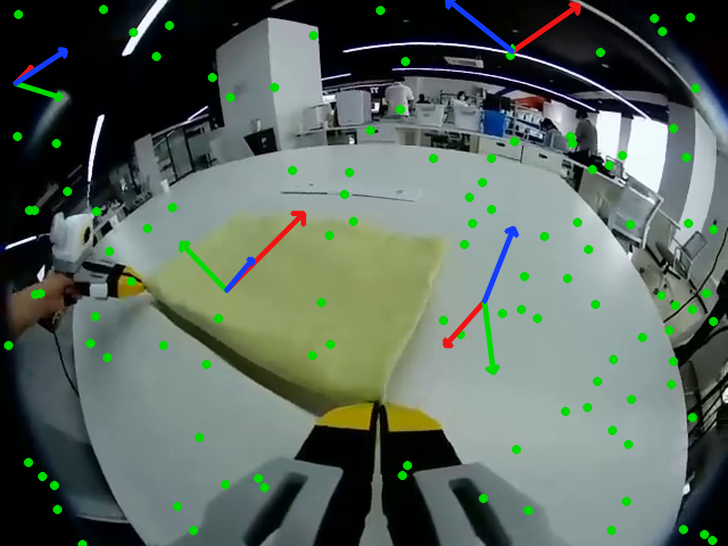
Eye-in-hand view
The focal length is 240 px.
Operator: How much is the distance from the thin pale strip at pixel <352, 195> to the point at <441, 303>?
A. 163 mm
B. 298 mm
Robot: B
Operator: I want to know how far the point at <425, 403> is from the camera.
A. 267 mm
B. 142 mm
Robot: B
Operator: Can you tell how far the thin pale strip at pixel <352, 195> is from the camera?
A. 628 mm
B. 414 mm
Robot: B
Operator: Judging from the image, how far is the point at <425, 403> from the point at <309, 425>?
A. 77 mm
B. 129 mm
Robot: A
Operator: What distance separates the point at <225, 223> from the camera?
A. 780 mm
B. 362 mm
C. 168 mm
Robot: B
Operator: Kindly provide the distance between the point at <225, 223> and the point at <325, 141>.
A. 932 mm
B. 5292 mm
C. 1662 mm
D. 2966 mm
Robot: D
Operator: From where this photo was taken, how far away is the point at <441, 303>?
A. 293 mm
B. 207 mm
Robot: B
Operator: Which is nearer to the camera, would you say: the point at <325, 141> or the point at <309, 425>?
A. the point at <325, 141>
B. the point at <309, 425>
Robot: B
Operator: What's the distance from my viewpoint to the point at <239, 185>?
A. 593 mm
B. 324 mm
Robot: A
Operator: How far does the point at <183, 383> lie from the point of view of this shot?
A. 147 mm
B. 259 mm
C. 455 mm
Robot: A
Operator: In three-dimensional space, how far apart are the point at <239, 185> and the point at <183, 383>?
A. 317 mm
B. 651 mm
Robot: B
